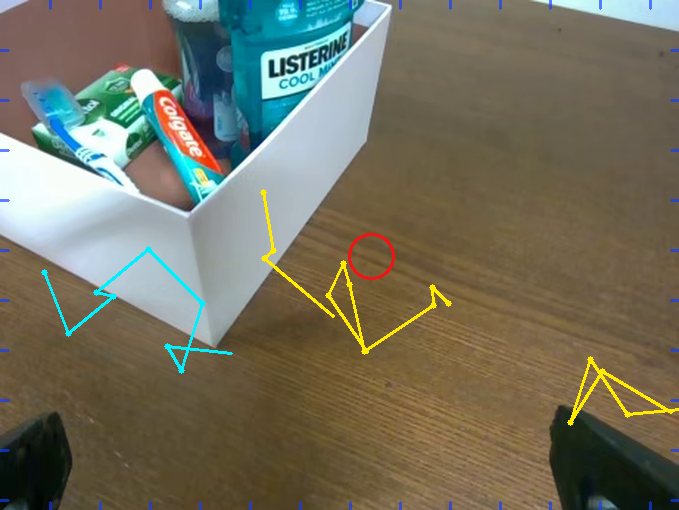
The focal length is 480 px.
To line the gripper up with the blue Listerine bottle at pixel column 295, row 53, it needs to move 2 mm to the left.
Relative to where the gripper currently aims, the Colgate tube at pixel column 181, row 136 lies 68 mm to the left and 23 mm up.
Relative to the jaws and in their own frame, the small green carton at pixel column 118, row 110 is 114 mm to the left, 35 mm up and 240 mm forward.
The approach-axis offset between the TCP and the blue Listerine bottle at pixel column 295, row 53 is 165 mm.
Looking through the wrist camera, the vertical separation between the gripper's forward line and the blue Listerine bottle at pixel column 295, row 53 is 68 mm up.
